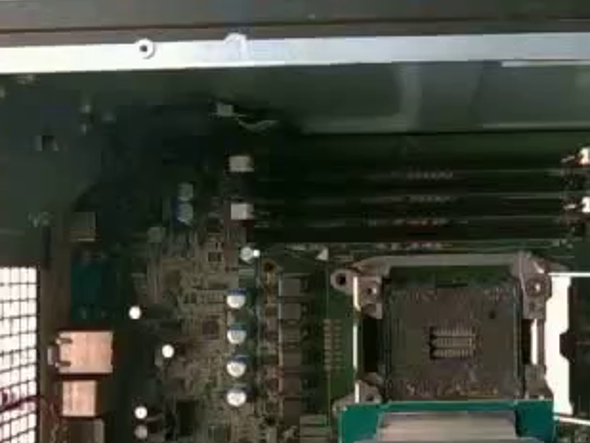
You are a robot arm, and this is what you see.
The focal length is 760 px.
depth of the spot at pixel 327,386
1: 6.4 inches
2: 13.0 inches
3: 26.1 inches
2
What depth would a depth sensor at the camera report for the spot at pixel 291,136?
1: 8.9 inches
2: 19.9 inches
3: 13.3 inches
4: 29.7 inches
3
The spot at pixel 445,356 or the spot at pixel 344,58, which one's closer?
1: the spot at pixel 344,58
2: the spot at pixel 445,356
1
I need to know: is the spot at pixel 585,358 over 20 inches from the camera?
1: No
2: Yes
1
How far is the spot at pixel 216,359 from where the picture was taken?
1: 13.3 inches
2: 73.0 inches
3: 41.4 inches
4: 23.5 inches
1
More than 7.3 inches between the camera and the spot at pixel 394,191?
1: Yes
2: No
1
